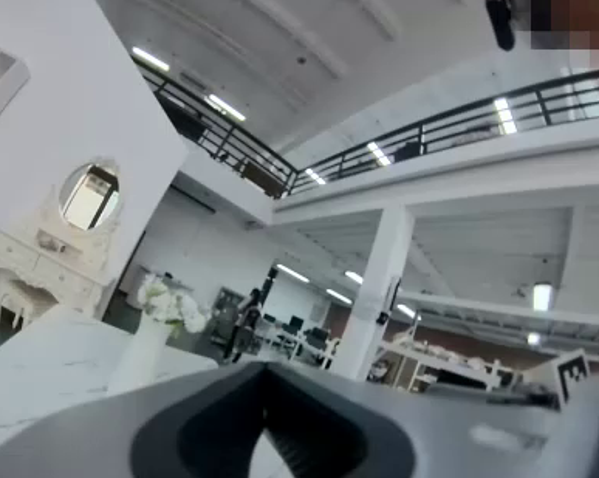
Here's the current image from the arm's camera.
<question>Where along the depth axis is the point at <143, 186>, counting from the camera (m)? Format: JSON</question>
<answer>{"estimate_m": 1.67}</answer>
<question>Depth to the point at <342, 67>, please. Use m. Format: JSON</question>
<answer>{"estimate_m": 4.66}</answer>
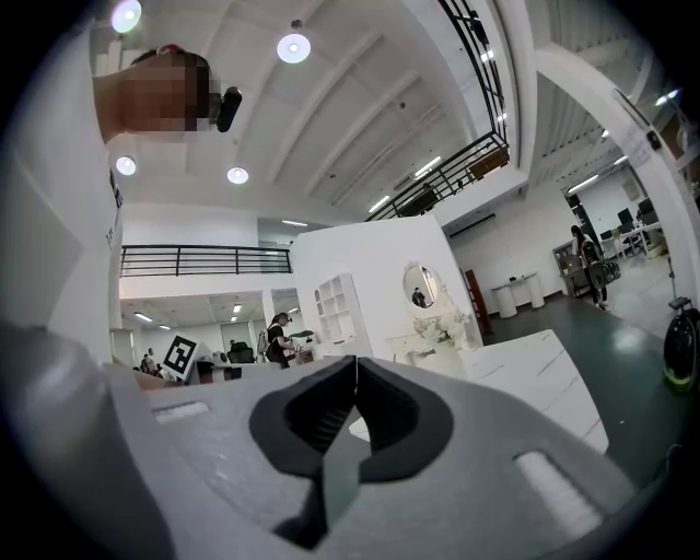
<question>Where along the depth axis is the point at <389, 235>, counting from the camera (m)? Format: JSON</question>
<answer>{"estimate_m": 2.38}</answer>
<question>Depth to the point at <343, 127>, please. Use m. Format: JSON</question>
<answer>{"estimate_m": 3.95}</answer>
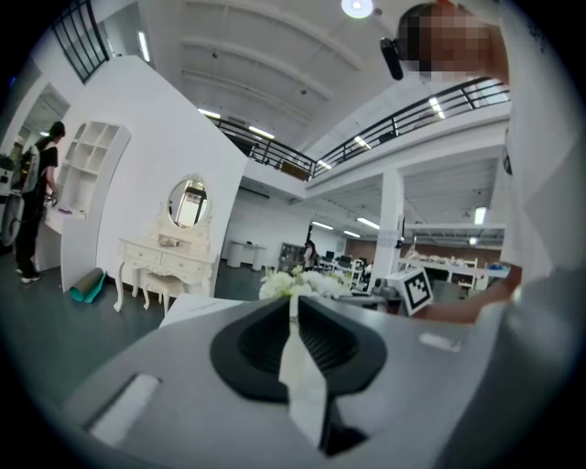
<question>Where along the depth axis is the point at <343, 210>, counting from the camera (m)? Format: JSON</question>
<answer>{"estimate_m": 4.62}</answer>
<question>Depth to the point at <203, 279>, please. Use m. Format: JSON</question>
<answer>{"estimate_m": 1.10}</answer>
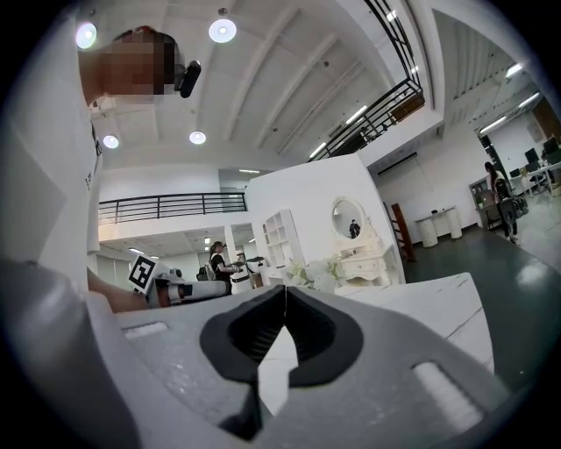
<question>Where along the depth axis is the point at <286, 129>, counting from the camera (m)? Format: JSON</question>
<answer>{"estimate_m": 5.30}</answer>
<question>Depth to the point at <174, 194>, please. Use m. Format: JSON</question>
<answer>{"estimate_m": 3.64}</answer>
